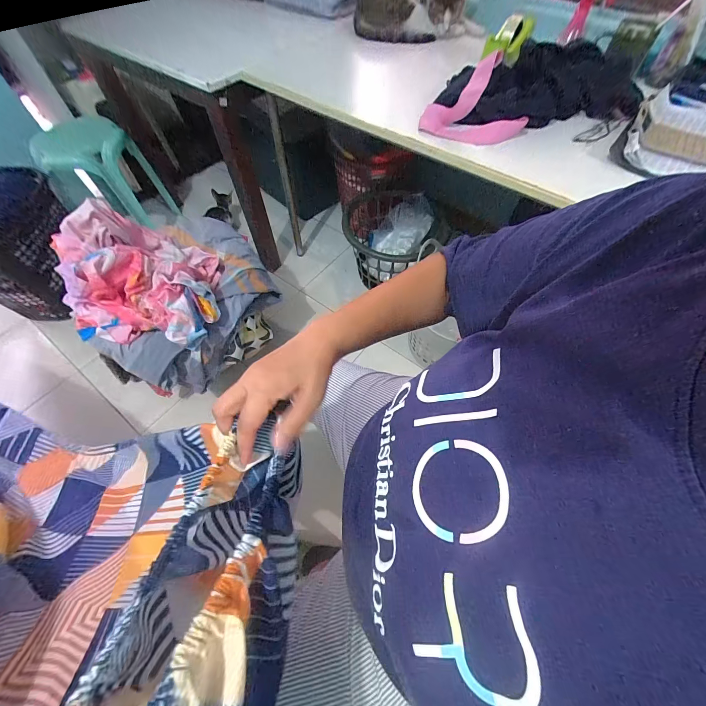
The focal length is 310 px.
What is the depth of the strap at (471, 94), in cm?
68.3
